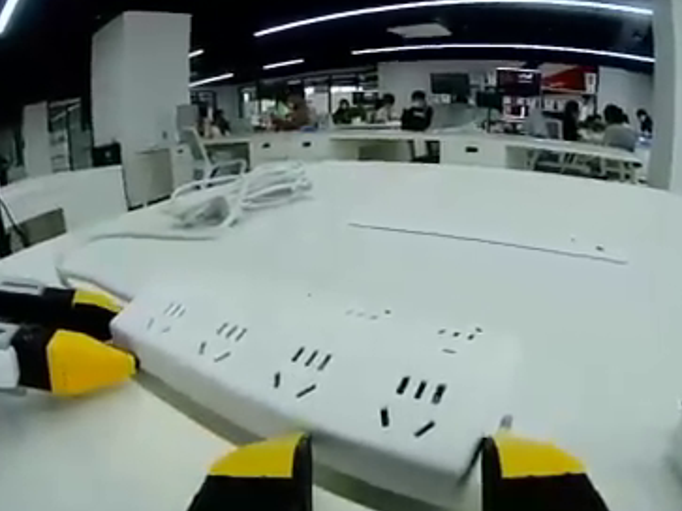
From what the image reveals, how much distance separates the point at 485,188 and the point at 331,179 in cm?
30.3

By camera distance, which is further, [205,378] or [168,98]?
[168,98]

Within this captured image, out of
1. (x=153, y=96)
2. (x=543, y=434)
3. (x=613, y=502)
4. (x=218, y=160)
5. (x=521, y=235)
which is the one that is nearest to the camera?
(x=613, y=502)

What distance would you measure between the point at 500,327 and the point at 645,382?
9.6 cm

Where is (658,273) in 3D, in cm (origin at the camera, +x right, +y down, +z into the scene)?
(29.1, 1.4, 28.0)

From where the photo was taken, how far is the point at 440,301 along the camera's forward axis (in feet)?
0.87

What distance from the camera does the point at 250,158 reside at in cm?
304.9

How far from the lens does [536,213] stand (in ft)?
1.60

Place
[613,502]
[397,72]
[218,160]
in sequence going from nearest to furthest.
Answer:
[613,502], [218,160], [397,72]

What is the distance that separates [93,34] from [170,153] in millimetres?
2333

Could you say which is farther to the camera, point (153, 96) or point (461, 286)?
point (153, 96)

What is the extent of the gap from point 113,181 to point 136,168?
251.2 cm

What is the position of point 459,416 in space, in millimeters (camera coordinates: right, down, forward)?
(38, 53, 118)

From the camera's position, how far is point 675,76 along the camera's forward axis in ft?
5.24

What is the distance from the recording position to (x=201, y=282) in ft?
0.75

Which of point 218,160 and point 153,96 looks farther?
point 153,96

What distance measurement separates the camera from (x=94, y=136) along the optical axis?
4106 mm

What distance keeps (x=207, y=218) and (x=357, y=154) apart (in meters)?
2.46

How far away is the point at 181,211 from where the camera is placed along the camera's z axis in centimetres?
49.8

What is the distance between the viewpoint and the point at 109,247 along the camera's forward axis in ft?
1.46

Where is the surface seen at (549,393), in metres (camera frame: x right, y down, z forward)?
(0.099, 0.067, 0.164)

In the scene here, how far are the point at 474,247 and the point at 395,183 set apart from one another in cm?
38.6

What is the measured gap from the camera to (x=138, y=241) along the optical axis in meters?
0.46
